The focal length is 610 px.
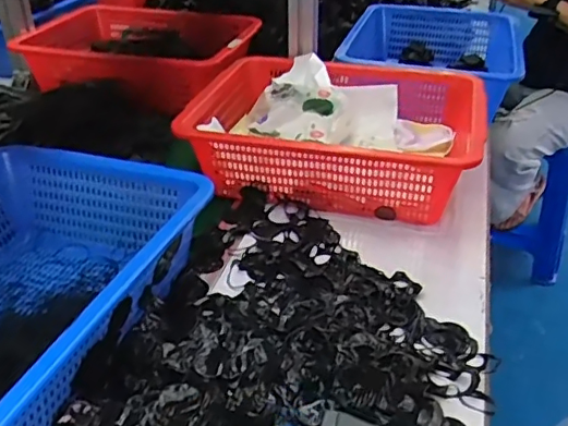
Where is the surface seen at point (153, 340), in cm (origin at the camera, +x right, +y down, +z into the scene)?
(-12.7, 12.4, 59.8)

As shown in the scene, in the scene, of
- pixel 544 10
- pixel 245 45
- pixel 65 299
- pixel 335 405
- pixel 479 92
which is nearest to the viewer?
pixel 335 405

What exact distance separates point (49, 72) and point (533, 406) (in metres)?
1.234

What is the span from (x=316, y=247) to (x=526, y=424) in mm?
919

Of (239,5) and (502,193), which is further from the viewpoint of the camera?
(502,193)

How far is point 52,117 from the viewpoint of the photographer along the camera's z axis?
906 millimetres

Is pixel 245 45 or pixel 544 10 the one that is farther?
pixel 544 10

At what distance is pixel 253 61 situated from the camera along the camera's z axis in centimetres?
92.9

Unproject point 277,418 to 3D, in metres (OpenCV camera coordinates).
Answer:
(-0.005, 0.176, 0.522)

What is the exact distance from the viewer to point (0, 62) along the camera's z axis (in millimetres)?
1201

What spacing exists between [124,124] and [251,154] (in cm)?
29.3

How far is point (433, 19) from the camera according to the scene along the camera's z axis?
48.15 inches

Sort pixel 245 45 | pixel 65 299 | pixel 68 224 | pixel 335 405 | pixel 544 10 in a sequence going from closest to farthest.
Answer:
1. pixel 335 405
2. pixel 65 299
3. pixel 68 224
4. pixel 245 45
5. pixel 544 10

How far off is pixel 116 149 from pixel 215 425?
0.550 meters

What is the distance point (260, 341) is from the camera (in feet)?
1.939

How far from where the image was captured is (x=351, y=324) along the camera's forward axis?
60.5 cm

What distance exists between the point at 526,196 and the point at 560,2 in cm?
50.6

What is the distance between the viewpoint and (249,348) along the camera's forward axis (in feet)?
1.920

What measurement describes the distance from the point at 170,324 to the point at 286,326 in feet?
0.391

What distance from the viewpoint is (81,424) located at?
0.514 metres

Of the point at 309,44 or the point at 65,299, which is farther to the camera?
the point at 309,44

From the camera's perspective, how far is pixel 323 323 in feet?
1.983

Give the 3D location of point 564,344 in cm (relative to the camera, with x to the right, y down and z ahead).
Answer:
(72.0, 33.9, 154.4)
